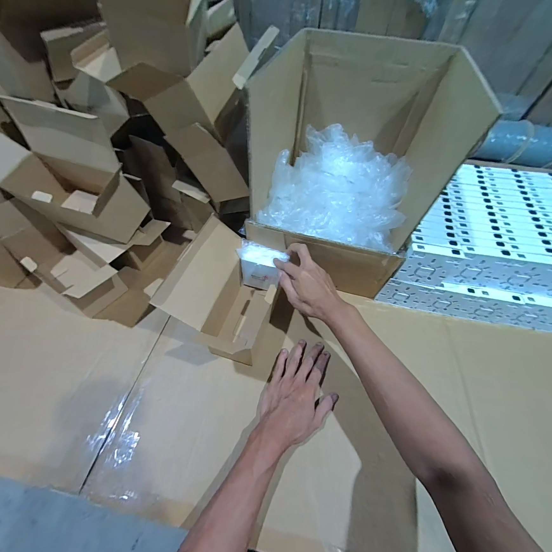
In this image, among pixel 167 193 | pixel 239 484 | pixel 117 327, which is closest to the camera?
pixel 239 484

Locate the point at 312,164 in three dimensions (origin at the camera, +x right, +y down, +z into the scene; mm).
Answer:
(82, -249, 539)

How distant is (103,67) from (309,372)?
568 millimetres

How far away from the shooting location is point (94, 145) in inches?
15.50

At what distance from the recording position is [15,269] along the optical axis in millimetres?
511

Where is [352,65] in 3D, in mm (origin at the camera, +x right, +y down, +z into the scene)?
(149, -412, 470)

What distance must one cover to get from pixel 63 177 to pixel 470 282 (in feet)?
2.92

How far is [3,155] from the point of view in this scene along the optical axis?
1.484 ft

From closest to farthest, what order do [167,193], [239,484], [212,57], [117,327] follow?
[239,484] → [212,57] → [117,327] → [167,193]

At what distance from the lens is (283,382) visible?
1.378 feet

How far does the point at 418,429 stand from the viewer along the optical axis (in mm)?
300

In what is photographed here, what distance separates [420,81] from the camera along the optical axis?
462 mm

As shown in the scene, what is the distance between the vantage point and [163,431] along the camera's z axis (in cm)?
39.4

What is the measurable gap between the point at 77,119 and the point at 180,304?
0.33 metres

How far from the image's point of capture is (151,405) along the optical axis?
41.2 cm

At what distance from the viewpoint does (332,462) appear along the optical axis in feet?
1.23

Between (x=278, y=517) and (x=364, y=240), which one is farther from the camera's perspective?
(x=364, y=240)

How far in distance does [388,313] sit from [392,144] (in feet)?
1.29

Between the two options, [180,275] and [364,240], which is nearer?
[180,275]

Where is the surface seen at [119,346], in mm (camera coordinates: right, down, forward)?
(-301, 136, 462)

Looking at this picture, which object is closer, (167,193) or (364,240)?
(364,240)

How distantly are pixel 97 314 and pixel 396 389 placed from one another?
0.56 m

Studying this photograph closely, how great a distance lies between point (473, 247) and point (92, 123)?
66.7 centimetres
